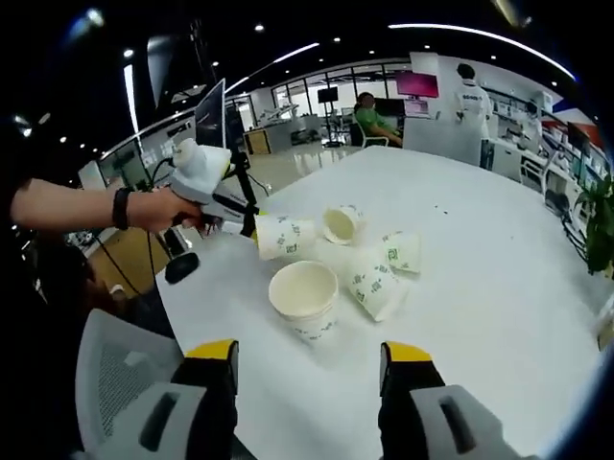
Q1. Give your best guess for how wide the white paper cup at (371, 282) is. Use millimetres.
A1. About 58mm

